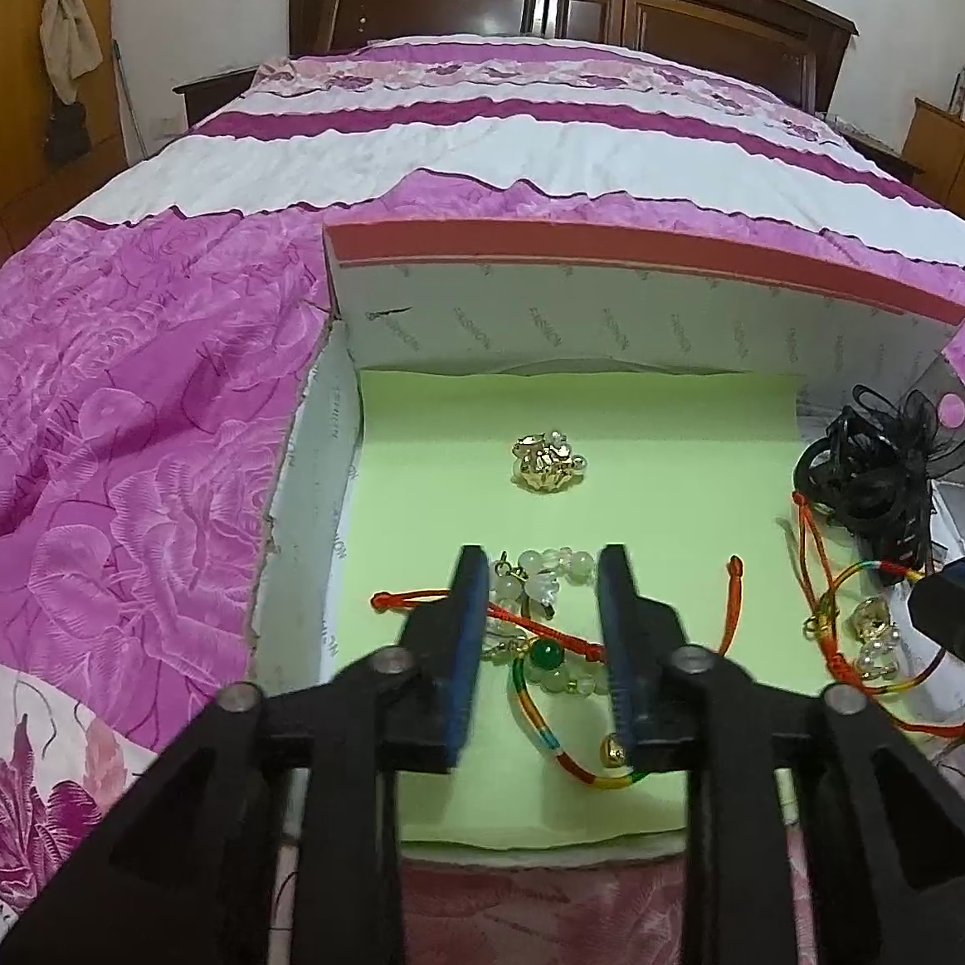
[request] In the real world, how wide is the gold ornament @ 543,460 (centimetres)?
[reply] 2.8 centimetres
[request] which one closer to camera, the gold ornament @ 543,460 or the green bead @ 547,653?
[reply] The green bead
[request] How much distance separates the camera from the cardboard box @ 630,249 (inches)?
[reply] 6.1 inches
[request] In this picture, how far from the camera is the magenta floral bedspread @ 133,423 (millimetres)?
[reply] 177 millimetres
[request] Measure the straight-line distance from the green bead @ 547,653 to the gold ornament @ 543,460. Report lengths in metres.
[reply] 0.073 metres
